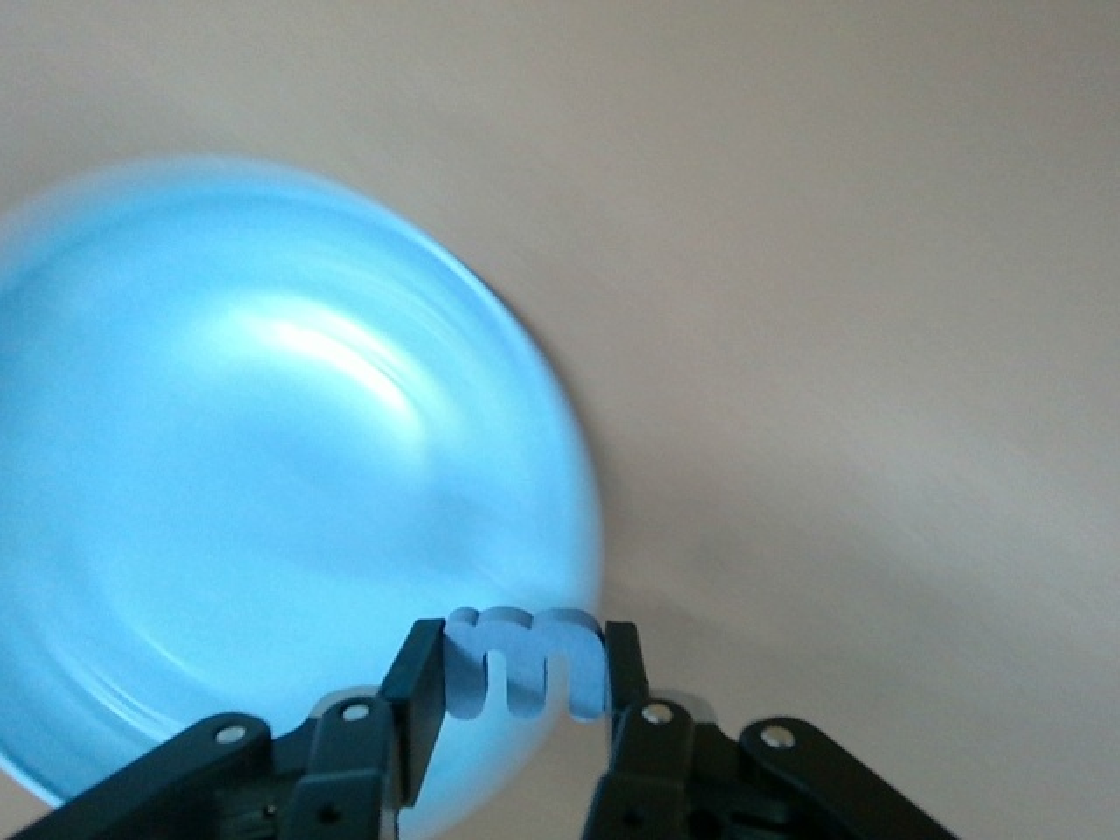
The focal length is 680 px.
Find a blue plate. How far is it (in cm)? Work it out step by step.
Location: (289, 441)
Edge pixels: (157, 163), (321, 695)
Apparent size = √((321 − 157)² + (695 − 163)²) = 557 px
Physical size ≈ 17.0 cm
Depth = focal length × physical size / apparent size = 680 × 17.0 / 557 = 20.8 cm
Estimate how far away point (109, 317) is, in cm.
19.6
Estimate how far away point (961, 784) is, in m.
0.221
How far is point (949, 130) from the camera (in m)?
0.201
